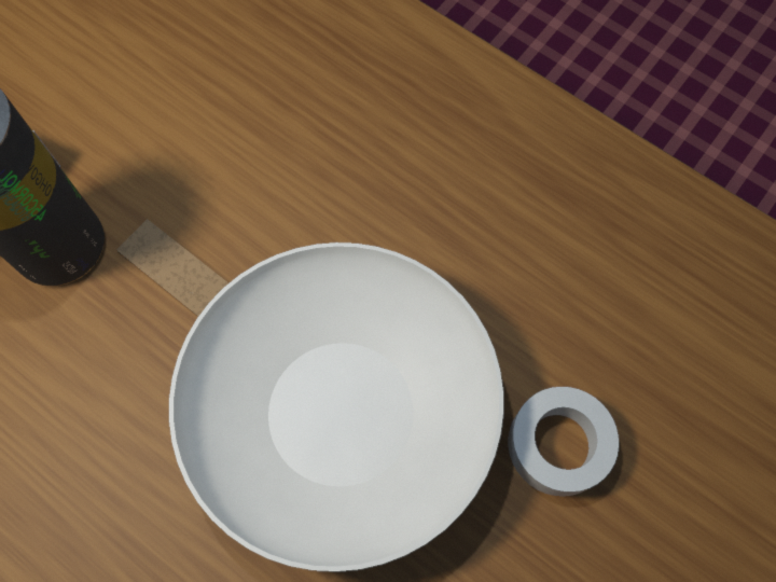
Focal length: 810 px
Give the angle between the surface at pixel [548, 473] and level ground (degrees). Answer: 0 deg
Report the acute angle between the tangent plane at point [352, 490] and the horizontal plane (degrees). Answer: 26 deg
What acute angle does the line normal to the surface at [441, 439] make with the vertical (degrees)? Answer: 31 deg
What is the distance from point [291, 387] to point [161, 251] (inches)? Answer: 4.4 inches
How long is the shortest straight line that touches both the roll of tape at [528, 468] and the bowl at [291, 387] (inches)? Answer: 0.7 inches
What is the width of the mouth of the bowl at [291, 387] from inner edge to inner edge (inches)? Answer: 6.2 inches
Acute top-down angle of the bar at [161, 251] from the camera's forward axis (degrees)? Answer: 51 deg
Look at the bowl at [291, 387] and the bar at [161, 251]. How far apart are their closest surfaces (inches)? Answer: 1.1 inches
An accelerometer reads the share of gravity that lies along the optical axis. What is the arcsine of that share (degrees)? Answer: 69 deg
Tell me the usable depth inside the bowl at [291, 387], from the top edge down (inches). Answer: 1.6 inches
